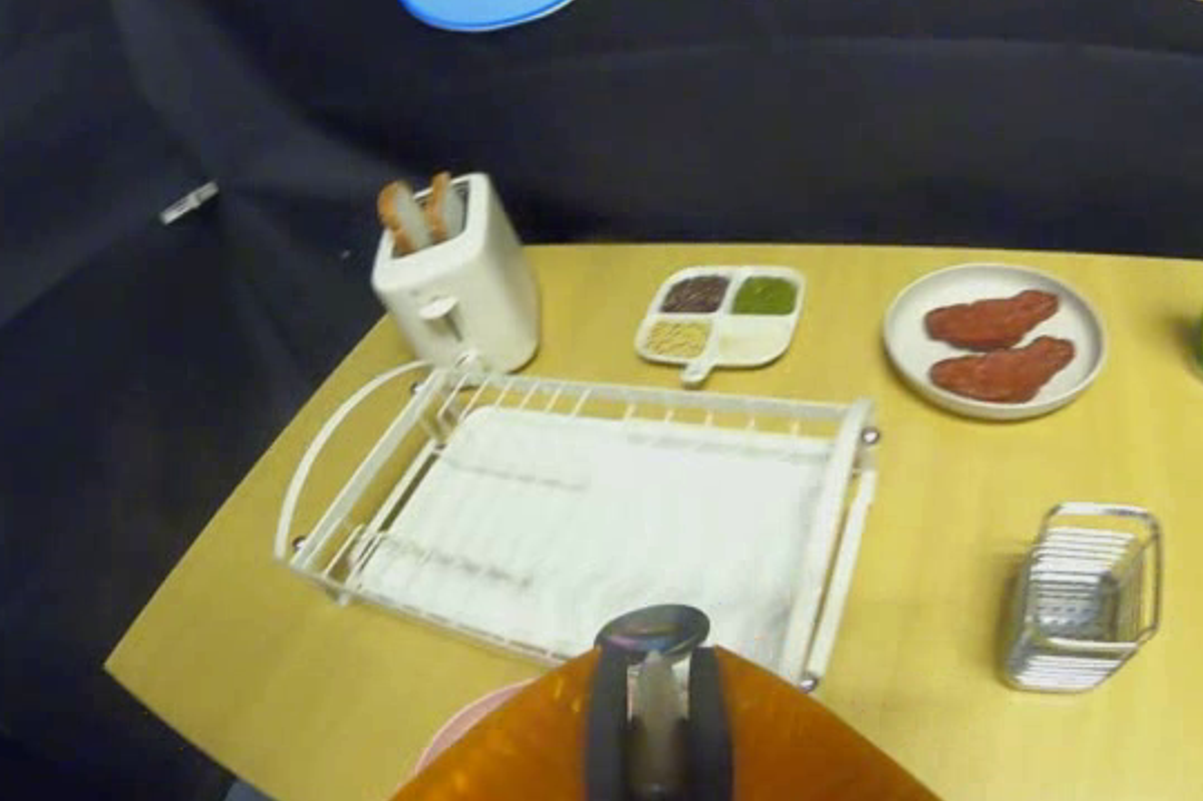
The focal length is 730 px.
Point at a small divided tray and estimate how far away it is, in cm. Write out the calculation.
Location: (722, 320)
Edge pixels: (639, 325), (797, 325)
Apparent size = 797 - 639 = 158 px
Physical size: about 16.1 cm
Distance = focal length * physical size / apparent size = 730 * 16.1 / 158 = 74.4 cm
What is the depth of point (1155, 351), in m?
0.57
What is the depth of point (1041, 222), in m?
0.78
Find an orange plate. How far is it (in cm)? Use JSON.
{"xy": [536, 784], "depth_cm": 8.8}
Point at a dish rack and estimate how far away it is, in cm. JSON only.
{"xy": [581, 516], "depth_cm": 55.9}
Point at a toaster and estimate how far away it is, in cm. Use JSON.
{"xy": [458, 284], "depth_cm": 64.0}
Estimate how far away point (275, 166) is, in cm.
94.4
